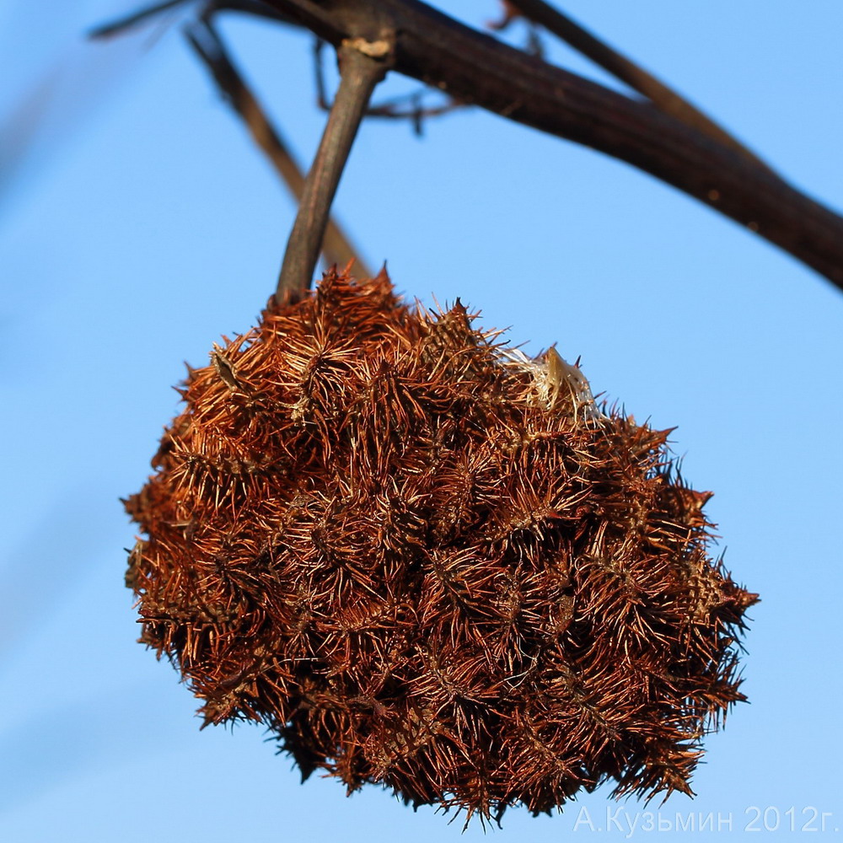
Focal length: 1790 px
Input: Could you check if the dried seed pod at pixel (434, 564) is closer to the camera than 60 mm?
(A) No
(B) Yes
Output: A
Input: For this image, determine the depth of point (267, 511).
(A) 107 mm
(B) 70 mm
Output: A
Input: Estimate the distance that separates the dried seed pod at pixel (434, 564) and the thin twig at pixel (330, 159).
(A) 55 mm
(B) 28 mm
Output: B
